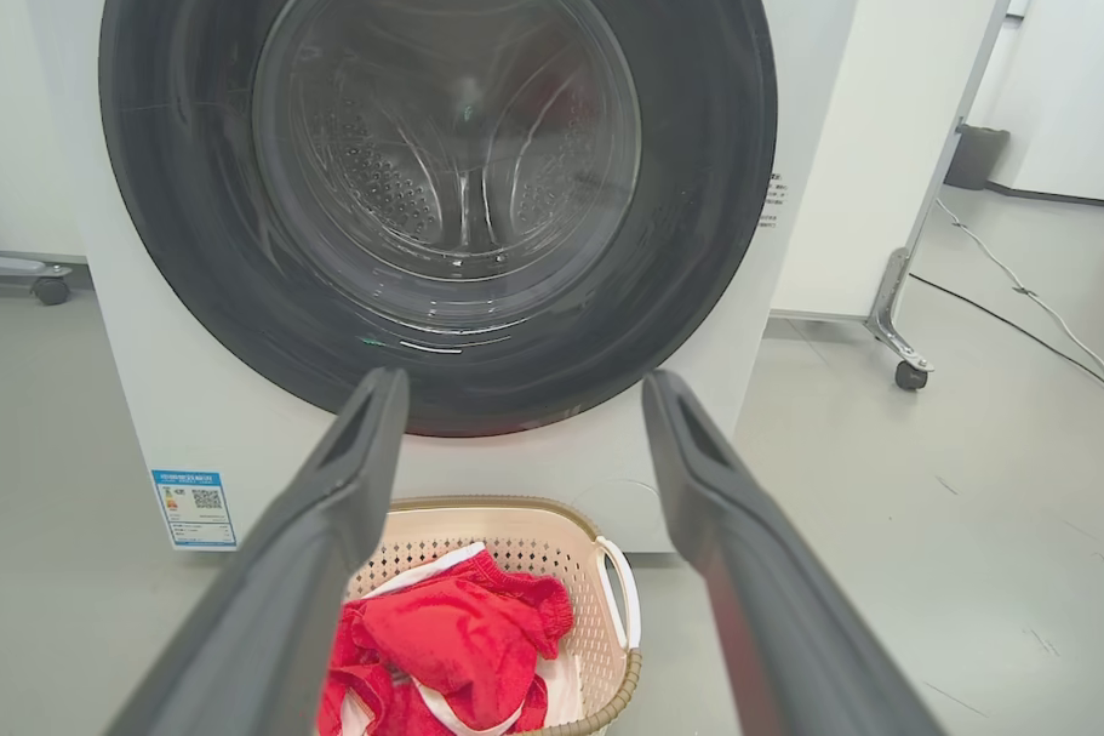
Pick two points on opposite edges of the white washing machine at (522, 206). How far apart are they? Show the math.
Actual span ≈ 53.1 cm
Edges: (76, 206), (794, 206)
Span in the image = 794 − 76 = 718 px
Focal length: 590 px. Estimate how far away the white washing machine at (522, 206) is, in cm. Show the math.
Depth = focal length × actual span ÷ span in the image = 590 × 53.1 ÷ 718 = 43.6 cm
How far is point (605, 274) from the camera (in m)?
0.472
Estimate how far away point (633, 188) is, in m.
0.445
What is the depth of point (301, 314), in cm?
47.6
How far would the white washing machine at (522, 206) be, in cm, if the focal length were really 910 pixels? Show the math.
Depth = focal length × actual span ÷ span in the image = 910 × 53.1 ÷ 718 = 67.3 cm
